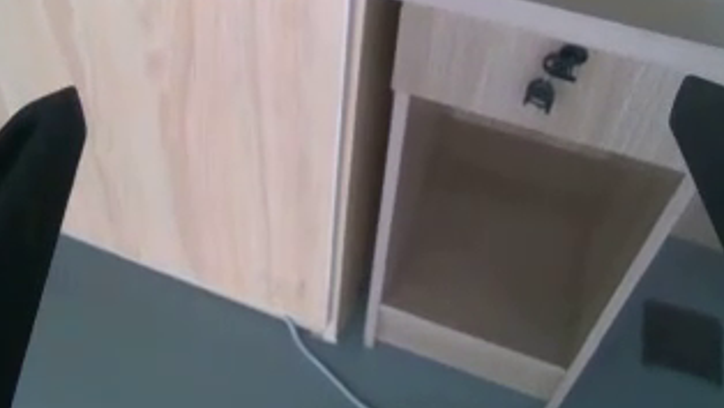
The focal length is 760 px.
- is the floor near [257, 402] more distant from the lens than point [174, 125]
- yes
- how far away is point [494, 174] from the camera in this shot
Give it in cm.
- 117.6 centimeters
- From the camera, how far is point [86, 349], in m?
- 1.080 meters
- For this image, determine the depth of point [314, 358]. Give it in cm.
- 111.4 centimeters
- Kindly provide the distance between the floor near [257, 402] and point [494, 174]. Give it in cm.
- 48.7 centimeters
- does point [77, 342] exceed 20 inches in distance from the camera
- yes
